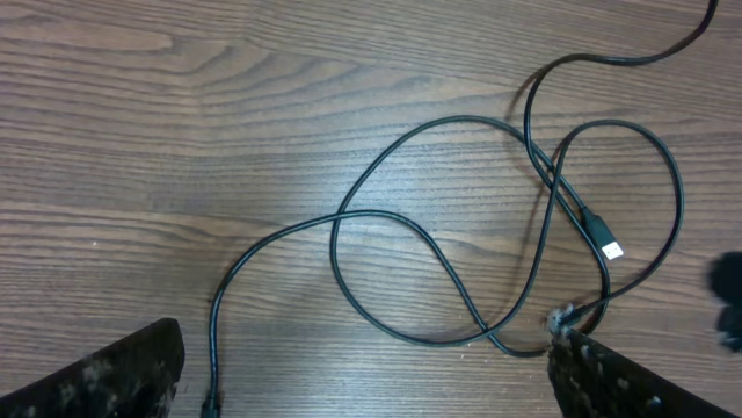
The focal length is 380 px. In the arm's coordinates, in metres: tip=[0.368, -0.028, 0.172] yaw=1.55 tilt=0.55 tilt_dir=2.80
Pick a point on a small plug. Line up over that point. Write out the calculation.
Small plug: at (594, 224)
Going straight down, the gripper lands at: (323, 271)
Gap right in the image ≈ 0.216 m
Gap up in the image ≈ 0.038 m
Image right, in the arm's axes = (cos(yaw), sin(yaw)) = (cos(1.55), sin(1.55)) = (0.021, 1.000)
Image up, in the arm's axes = (-sin(yaw), cos(yaw)) = (-1.000, 0.021)
Move = gap right × image right + gap up × image up = 0.216 × (0.021, 1.000) + 0.038 × (-1.000, 0.021) = (-0.033, 0.217) m
Goal = tip + move = (0.368, -0.028) + (-0.033, 0.217) = (0.335, 0.189) m
Distance to move = √((-0.033)² + 0.217²) = 0.219 m
Lined up before moving (within 0.02 m)? 0.219 ≥ 0.02, so no
